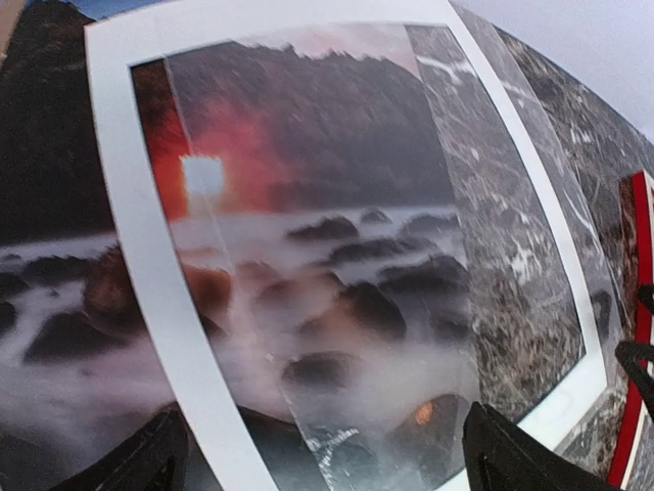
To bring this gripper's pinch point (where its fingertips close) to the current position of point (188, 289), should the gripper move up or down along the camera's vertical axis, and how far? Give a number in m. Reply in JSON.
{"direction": "up", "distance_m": 0.034}

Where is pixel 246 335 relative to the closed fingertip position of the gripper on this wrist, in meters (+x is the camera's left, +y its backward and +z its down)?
(0.037, -0.070, -0.012)

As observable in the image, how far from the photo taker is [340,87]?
0.664ft

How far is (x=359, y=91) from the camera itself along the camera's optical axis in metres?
0.20

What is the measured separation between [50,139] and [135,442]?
172 mm

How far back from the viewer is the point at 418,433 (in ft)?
0.57

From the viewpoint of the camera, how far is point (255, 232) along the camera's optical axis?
172 millimetres

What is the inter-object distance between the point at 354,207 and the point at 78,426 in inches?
7.34

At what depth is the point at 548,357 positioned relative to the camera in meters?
0.21

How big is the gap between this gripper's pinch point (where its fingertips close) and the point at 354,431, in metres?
0.09

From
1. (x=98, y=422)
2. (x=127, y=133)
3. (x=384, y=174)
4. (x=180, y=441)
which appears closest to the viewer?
(x=180, y=441)

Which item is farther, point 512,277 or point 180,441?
point 512,277

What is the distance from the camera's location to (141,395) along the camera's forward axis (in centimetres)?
14.3

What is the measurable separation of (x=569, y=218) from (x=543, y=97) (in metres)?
0.12

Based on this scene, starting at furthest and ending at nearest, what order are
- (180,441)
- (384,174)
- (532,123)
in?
1. (532,123)
2. (384,174)
3. (180,441)

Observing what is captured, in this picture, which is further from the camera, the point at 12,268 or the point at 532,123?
the point at 532,123

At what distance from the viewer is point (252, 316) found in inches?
6.47

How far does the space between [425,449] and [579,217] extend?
23.5 cm

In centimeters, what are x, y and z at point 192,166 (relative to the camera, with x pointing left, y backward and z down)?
(6.5, -17.0, -4.2)

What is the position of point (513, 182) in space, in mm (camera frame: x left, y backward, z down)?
(-146, -232, -48)

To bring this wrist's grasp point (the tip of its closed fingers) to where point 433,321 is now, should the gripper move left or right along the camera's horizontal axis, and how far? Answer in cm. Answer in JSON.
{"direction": "right", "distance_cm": 6.3}

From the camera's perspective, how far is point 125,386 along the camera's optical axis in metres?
0.14

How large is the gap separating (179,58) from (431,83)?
17.4 cm

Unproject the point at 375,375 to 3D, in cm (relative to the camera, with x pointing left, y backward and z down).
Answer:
(-3.0, -17.4, 6.7)

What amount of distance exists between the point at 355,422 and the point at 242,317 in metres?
0.08

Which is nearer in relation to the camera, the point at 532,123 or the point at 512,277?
the point at 512,277

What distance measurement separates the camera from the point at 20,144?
0.476 feet
